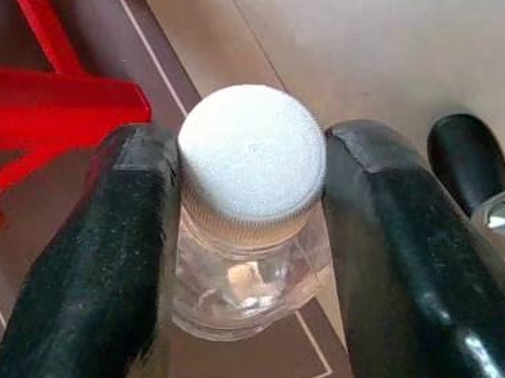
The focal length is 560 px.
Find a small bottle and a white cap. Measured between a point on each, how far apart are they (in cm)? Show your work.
Small bottle: at (253, 250), depth ~ 10.1 cm
White cap: at (251, 142), depth ~ 9.5 cm
Offset in the image plane ~ 2.0 cm
Depth offset = 10.1 - 9.5 = 0.6 cm
Distance = sqrt(offset in the image plane**2 + depth offset**2) = sqrt(2.0**2 + 0.6**2) = 2.1 cm
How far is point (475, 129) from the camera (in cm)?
58.4
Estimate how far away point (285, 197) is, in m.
0.090
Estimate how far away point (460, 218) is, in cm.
6.6
